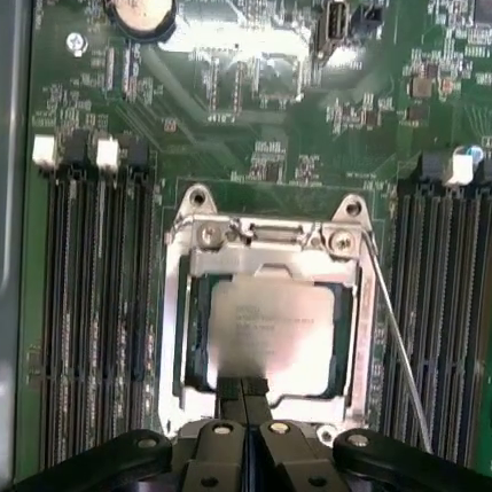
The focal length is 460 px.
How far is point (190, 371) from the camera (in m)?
0.161
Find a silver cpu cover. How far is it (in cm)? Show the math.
Pixel: (276, 273)
Endpoints: (163, 309), (373, 321)
Span in pixels = sqrt((373 - 163)**2 + (321 - 309)**2) = 210 px
Actual span ~ 7.6 cm
Depth = focal length * actual span / span in pixels = 460 * 7.6 / 210 = 16.6 cm
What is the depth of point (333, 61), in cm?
16.2
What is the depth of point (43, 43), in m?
0.161
